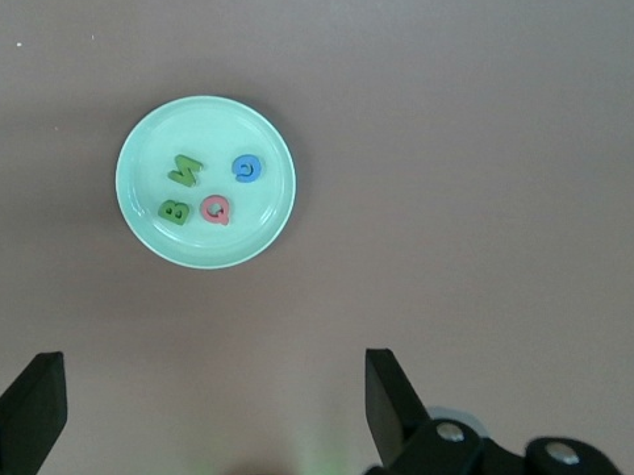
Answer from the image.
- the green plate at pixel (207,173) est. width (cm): 19.8
